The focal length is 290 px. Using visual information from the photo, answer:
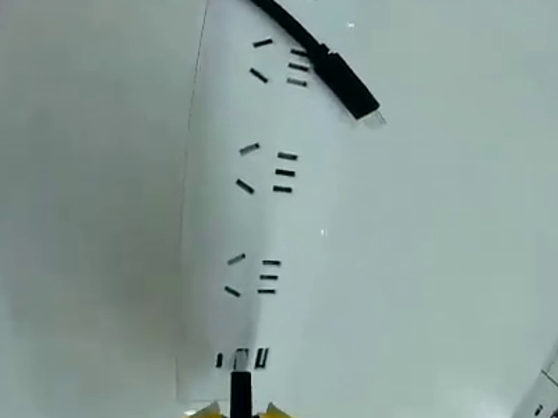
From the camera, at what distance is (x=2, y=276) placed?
0.263ft

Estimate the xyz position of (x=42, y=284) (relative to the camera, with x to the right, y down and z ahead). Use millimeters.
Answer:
(-94, 26, 87)

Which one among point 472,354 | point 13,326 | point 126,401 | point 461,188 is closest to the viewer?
point 13,326

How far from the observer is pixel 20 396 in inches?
3.42

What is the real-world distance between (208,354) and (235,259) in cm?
4.6

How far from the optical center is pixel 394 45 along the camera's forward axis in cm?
11.4

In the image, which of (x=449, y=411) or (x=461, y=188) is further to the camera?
(x=449, y=411)

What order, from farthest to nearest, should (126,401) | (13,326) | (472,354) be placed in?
(472,354) → (126,401) → (13,326)

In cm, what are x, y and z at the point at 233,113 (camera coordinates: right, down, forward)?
(-1.5, -3.4, 10.0)

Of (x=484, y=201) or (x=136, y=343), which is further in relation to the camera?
(x=484, y=201)

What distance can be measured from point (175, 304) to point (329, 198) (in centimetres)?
7.5

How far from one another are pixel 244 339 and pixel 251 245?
0.141ft

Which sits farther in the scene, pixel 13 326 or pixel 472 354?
pixel 472 354

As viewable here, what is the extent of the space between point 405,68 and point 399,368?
169mm

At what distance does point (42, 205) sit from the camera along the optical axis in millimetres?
84

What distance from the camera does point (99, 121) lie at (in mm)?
86

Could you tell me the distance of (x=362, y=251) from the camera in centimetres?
12.7

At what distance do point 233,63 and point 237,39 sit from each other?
0.034 feet

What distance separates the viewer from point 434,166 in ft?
0.432

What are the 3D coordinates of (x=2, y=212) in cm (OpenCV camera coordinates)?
(-10.6, -0.6, 7.7)

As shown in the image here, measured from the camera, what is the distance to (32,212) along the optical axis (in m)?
0.082

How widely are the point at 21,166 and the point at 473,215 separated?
22.1 centimetres

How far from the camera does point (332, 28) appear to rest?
105 mm
